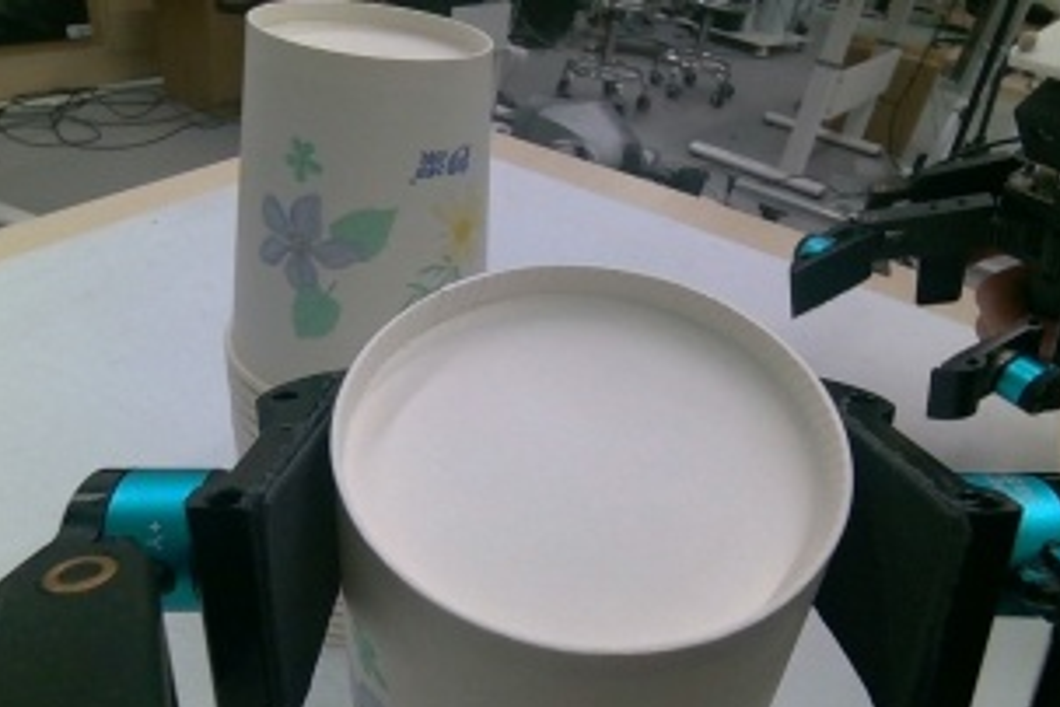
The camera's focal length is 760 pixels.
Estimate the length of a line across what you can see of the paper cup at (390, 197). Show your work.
Real size ≈ 5.5 cm
Edge pixels: (242, 190), (486, 202)
Apparent size = √((486 - 242)² + (202 - 190)²) = 244 px
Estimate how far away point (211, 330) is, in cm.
36.9
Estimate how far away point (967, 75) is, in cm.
154.2
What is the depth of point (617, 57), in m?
3.67
